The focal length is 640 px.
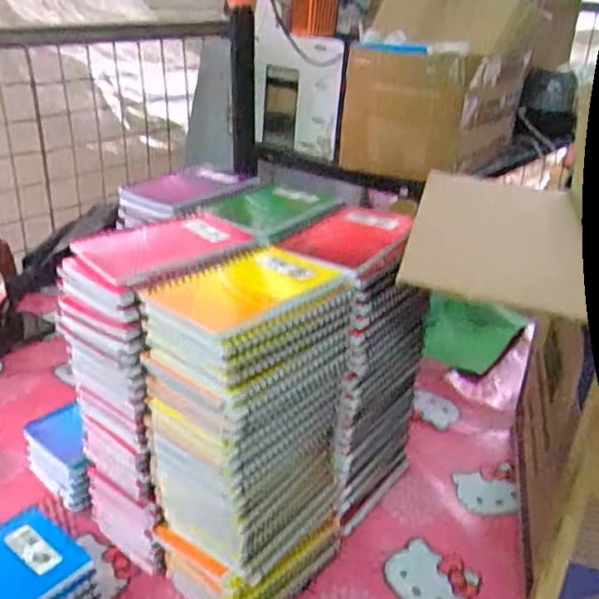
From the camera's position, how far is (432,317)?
99.8 centimetres

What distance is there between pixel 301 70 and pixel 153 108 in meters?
0.347

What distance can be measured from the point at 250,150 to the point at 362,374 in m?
0.940

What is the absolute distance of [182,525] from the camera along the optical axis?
20.39 inches

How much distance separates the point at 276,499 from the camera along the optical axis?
1.633ft

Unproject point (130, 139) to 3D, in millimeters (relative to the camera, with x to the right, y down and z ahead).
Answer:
(-347, -329, 1310)

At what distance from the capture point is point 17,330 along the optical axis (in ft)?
3.149

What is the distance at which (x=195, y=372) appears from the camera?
16.86 inches

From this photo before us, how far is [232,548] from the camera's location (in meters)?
0.484

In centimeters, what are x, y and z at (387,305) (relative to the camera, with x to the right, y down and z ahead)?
(7.5, 0.5, 53.7)

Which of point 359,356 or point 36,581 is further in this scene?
point 359,356

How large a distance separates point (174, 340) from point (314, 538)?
9.74 inches

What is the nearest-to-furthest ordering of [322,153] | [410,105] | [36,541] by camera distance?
[36,541] → [410,105] → [322,153]

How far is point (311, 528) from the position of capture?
0.556 m

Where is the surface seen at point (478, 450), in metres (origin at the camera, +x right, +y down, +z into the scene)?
(0.205, 0.174, 0.730)

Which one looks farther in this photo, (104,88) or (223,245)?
(104,88)

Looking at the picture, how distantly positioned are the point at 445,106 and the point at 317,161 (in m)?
0.311

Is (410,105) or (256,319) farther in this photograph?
(410,105)

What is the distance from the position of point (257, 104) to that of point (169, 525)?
994 mm

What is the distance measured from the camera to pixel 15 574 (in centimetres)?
46.0

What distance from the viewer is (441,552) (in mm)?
608

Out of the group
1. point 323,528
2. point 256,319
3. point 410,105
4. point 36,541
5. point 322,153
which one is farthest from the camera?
point 322,153

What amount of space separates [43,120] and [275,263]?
76.4 cm
